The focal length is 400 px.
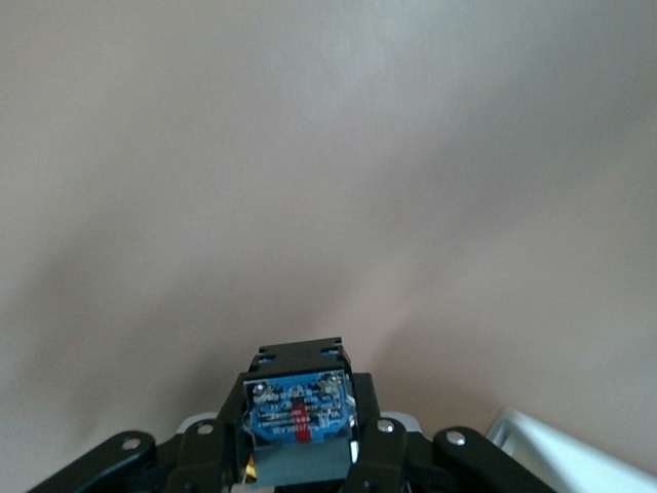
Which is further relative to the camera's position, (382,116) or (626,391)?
(626,391)

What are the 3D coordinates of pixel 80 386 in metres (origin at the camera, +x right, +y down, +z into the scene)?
(-0.201, 0.111, 0.315)

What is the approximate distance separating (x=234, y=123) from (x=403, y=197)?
13.4 centimetres

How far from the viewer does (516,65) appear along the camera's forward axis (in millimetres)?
284

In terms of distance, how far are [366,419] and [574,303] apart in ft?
0.893

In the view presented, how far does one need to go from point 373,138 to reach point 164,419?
27.8 cm

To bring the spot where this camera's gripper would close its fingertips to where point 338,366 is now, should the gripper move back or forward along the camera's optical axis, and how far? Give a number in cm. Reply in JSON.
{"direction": "back", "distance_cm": 3.3}

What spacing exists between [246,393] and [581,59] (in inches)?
12.55

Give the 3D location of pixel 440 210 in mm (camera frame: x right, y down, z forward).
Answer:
(83, -29, 301)

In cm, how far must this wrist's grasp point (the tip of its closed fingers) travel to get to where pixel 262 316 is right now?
15.3

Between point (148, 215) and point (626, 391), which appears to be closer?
point (148, 215)

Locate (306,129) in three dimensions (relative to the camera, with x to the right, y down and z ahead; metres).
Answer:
(-0.018, -0.085, 0.286)

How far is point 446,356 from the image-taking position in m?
0.324

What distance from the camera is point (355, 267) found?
12.07 inches

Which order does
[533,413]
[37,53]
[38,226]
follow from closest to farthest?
[37,53] → [38,226] → [533,413]

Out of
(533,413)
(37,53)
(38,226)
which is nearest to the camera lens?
(37,53)

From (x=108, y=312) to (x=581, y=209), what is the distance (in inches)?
14.77

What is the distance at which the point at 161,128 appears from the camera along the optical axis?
0.281 metres

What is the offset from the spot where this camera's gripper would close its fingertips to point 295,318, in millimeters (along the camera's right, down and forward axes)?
(-17, -4, 148)

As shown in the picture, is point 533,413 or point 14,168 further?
point 533,413

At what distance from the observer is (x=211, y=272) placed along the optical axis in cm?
30.2

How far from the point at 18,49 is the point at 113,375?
0.244m

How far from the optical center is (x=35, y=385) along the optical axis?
31.4 centimetres

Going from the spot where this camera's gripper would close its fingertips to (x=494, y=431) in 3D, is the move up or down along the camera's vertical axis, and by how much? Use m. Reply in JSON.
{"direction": "down", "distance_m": 0.096}

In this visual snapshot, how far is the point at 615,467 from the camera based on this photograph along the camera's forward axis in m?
0.336

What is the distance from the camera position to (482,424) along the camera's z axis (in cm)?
33.8

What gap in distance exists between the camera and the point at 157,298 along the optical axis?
30.4 cm
